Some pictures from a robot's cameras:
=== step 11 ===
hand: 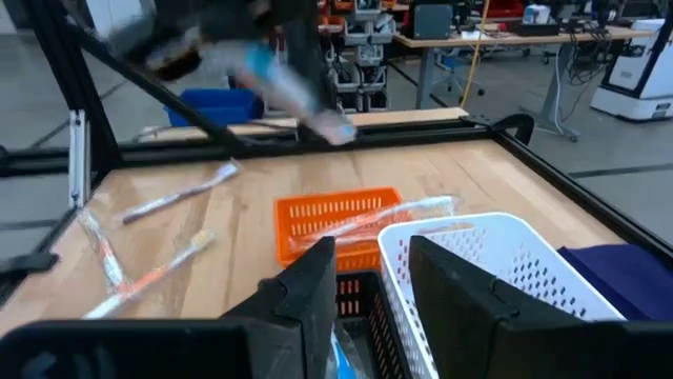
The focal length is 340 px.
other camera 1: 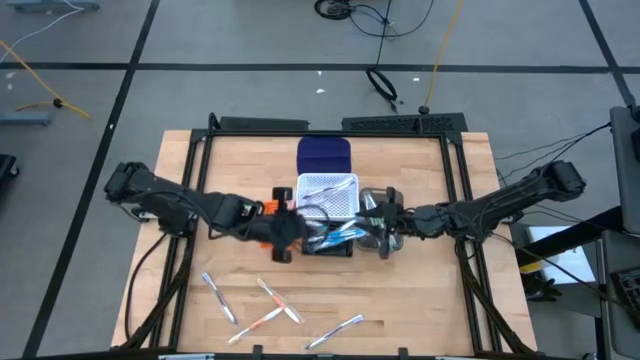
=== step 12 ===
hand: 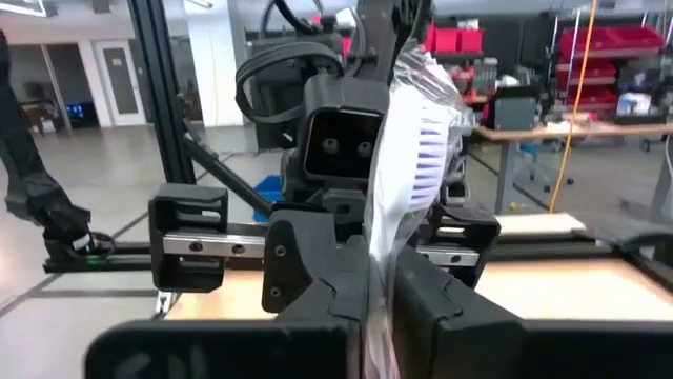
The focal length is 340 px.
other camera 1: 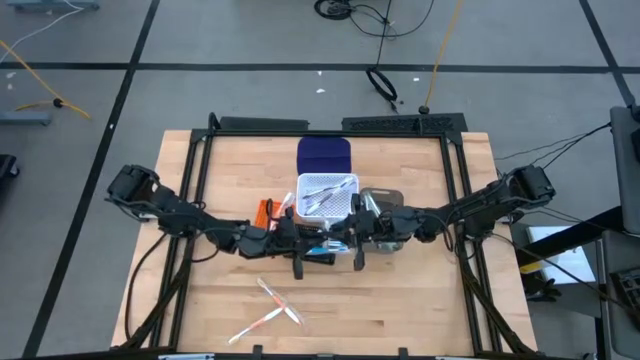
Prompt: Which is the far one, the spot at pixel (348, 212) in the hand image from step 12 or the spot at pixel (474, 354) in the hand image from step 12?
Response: the spot at pixel (348, 212) in the hand image from step 12

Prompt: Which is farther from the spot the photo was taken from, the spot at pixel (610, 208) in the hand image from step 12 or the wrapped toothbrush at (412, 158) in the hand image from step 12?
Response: I'd go with the spot at pixel (610, 208) in the hand image from step 12.

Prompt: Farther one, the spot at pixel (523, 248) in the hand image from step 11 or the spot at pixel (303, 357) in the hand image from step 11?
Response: It's the spot at pixel (523, 248) in the hand image from step 11.

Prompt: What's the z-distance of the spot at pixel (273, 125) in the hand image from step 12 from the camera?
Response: 224 millimeters from the camera.

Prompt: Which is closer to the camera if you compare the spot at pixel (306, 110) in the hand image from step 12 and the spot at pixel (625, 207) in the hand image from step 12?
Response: The spot at pixel (306, 110) in the hand image from step 12 is closest.

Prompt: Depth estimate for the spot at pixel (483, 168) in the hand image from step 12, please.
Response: I'd say 3663 millimeters.

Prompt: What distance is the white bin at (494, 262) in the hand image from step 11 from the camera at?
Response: The white bin at (494, 262) in the hand image from step 11 sits about 355 millimeters away.

